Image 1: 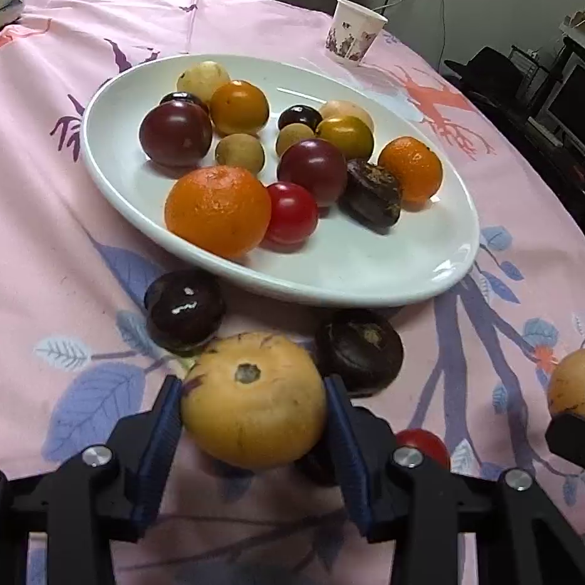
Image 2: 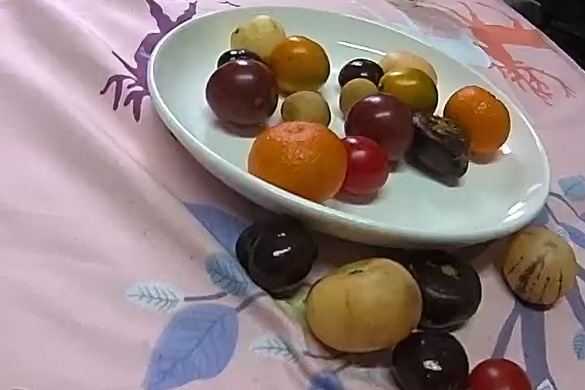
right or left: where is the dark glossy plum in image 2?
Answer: right
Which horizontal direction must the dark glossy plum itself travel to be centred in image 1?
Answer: right
